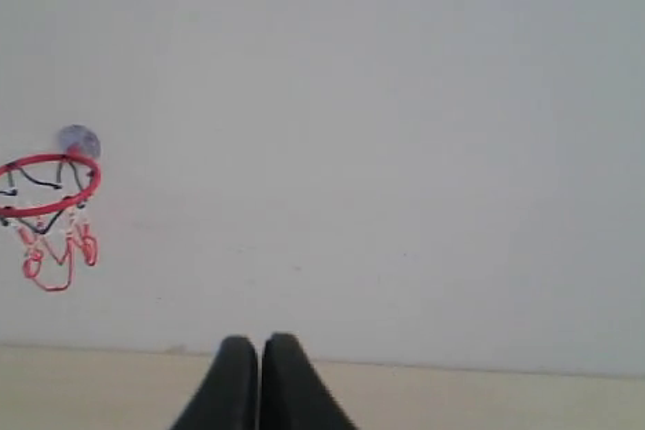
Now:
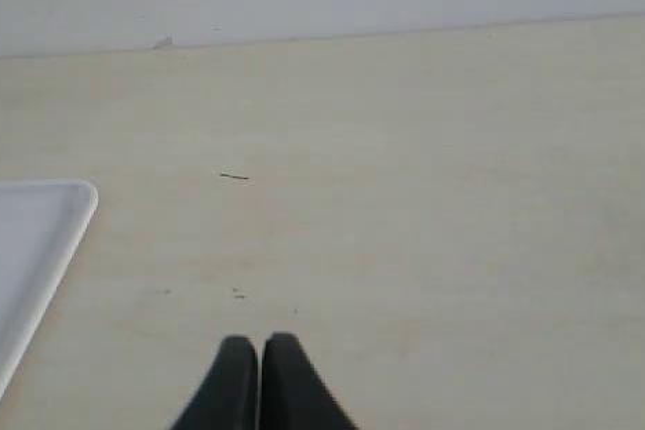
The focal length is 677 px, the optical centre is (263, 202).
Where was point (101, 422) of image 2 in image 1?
out of view
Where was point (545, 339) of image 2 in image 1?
out of view
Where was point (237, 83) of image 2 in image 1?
hidden
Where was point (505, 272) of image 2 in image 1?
out of view
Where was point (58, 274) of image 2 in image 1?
out of view
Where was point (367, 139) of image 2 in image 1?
out of view
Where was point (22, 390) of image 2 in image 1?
out of view
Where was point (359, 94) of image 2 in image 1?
out of view
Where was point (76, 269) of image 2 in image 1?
out of view
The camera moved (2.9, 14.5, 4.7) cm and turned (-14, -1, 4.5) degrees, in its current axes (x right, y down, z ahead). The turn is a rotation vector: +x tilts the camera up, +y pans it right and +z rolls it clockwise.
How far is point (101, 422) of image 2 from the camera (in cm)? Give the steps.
Same point in image 1: out of view, so can't triangulate
Estimated depth ≈ 32.6 cm
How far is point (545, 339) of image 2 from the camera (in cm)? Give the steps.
Same point in image 1: out of view, so can't triangulate
Estimated depth ≈ 33.0 cm
